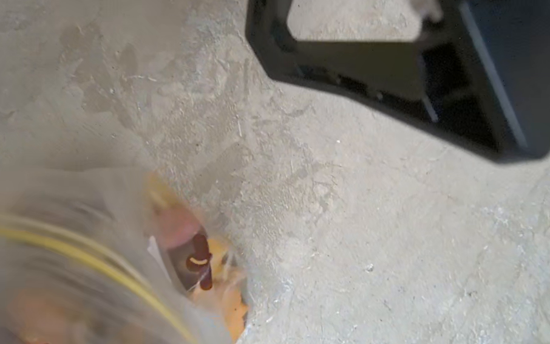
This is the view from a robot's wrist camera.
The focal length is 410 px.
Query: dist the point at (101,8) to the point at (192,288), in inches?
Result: It comes to 7.3 inches.
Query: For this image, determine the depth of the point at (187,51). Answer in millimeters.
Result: The camera is 275 millimeters from the point at (187,51).
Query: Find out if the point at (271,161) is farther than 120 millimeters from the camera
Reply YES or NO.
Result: YES
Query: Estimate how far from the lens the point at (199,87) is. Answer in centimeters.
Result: The camera is 26.9 centimeters from the point at (199,87).
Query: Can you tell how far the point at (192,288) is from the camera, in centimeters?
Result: It's roughly 19.7 centimeters from the lens.
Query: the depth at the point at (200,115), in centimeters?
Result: Maybe 26.5 centimeters.
